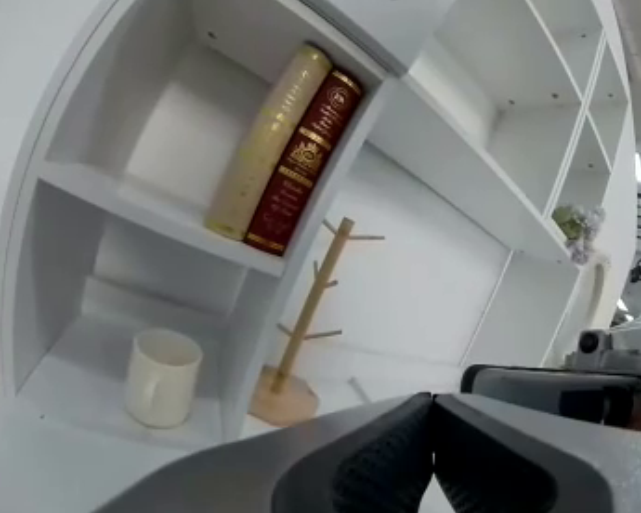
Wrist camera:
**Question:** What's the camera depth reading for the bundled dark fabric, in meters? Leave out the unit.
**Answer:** can't see any bundled dark fabric

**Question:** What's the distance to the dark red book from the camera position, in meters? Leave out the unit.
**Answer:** 0.310

